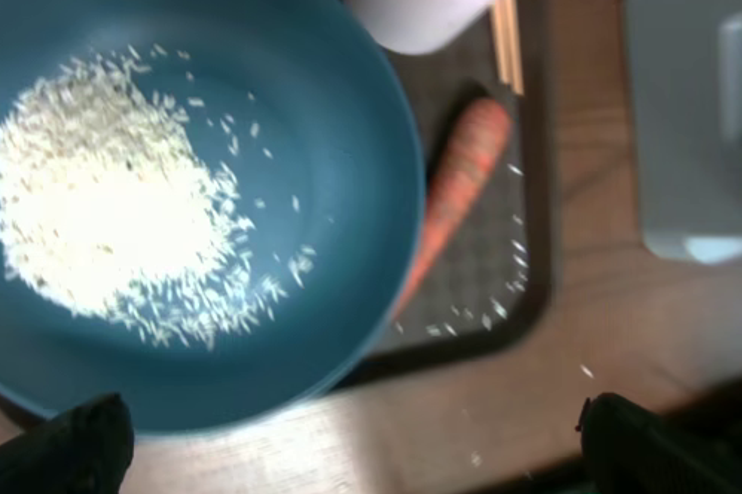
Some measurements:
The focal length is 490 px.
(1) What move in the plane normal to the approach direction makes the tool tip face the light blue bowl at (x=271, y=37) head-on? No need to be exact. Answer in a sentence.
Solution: Pointing the fingers straight at the light blue bowl at (x=271, y=37) calls for a shift of 4 centimetres left and 6 centimetres up.
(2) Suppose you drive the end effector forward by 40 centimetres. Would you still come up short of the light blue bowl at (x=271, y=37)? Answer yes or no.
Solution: No.
